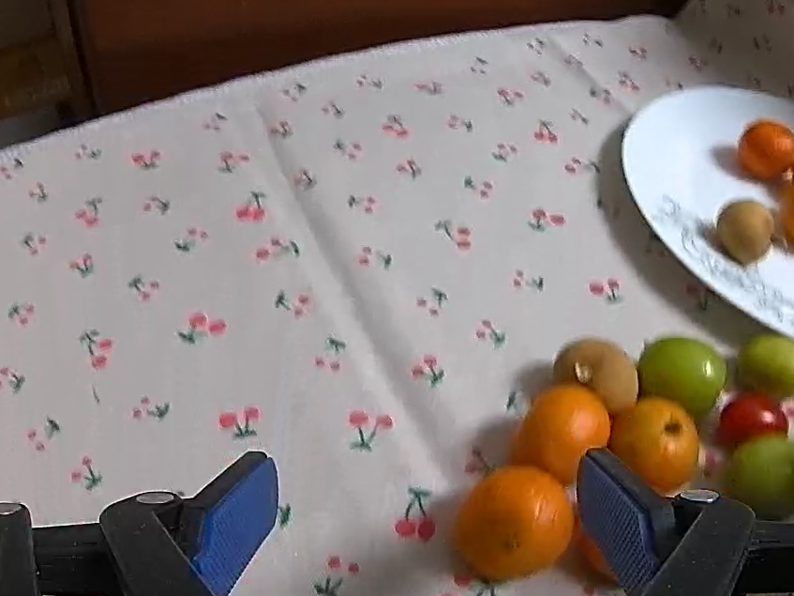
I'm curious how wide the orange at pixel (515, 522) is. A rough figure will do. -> 3 centimetres
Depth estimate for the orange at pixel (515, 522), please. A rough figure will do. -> 18 centimetres
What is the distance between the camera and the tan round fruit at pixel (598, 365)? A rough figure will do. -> 23 centimetres
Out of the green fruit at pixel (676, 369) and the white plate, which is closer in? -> the green fruit
